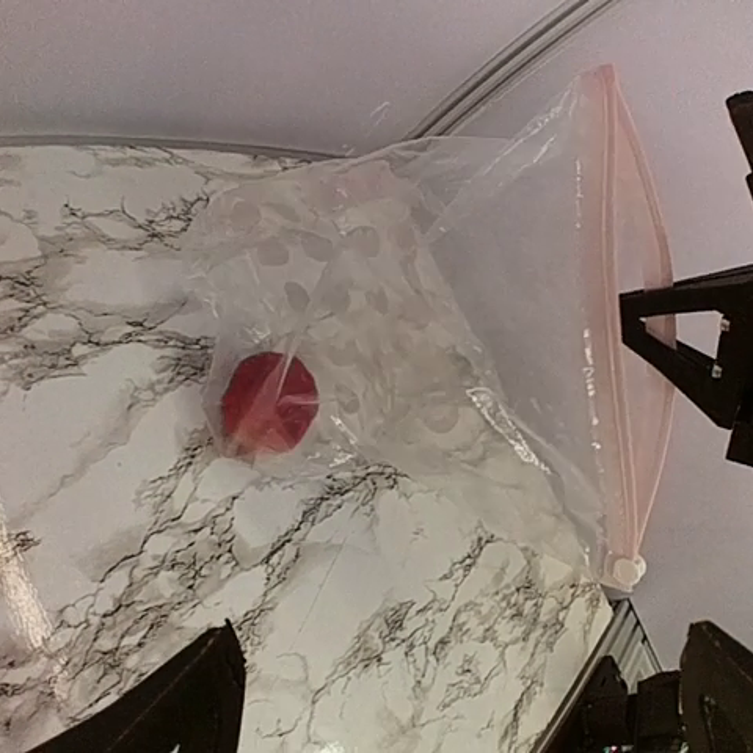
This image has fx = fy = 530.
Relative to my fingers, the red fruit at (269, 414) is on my left.
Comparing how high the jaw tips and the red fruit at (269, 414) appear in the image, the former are lower.
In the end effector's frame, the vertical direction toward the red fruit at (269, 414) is down.
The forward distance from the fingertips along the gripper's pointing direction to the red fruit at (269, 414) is 25.5 centimeters.
